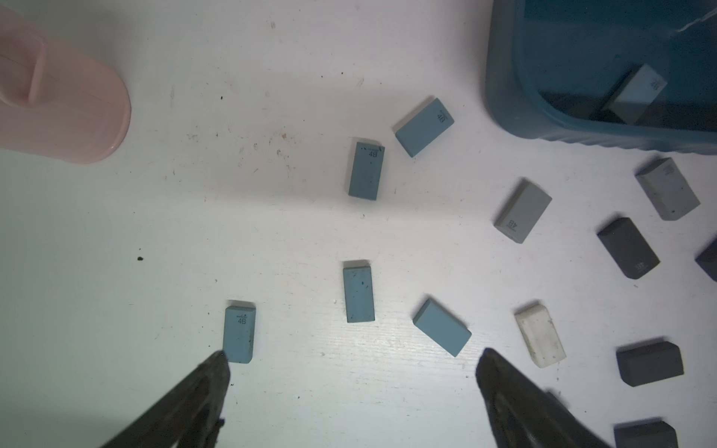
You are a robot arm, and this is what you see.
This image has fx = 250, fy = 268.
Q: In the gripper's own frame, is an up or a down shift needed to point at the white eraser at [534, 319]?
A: down
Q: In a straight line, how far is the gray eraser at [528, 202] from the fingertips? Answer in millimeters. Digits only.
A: 198
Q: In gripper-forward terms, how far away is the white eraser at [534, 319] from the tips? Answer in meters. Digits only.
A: 0.093
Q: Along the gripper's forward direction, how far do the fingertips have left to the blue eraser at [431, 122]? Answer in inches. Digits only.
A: 6.4
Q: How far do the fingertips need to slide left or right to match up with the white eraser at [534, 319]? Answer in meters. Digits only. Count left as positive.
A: -0.153
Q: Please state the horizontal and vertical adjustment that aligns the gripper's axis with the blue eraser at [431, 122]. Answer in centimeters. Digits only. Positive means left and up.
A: -6.5, 6.2
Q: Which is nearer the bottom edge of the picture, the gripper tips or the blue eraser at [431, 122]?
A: the gripper tips
